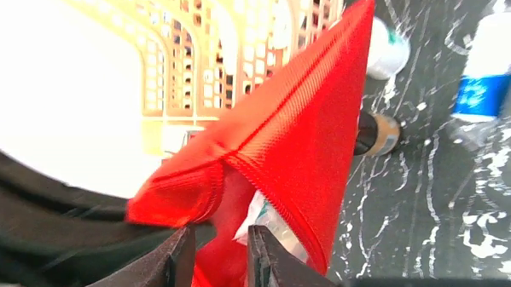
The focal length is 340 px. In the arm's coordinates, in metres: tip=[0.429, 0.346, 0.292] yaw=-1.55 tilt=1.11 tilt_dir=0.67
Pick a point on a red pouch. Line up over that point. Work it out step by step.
Red pouch: at (284, 142)
Going straight down, the gripper lands at: (439, 195)
Error right in the image: about 0.030 m (measured parallel to the ground, though from here the point appears left of the landing spot)
Error up in the image: about 0.038 m
Image right, in the arm's axes = (cos(yaw), sin(yaw)) = (cos(-1.55), sin(-1.55)) = (0.021, -1.000)
Image up, in the arm's axes = (-sin(yaw), cos(yaw)) = (1.000, 0.021)
Move = error right * image right + error up * image up = 0.030 * (0.021, -1.000) + 0.038 * (1.000, 0.021) = (0.039, -0.029) m
Target = tip + move = (0.429, 0.346) + (0.039, -0.029) = (0.468, 0.317) m
Length of the move = sqrt(0.039^2 + (-0.029)^2) = 0.049 m
Lined up before the move (within 0.02 m)? 0.049 >= 0.02, so no
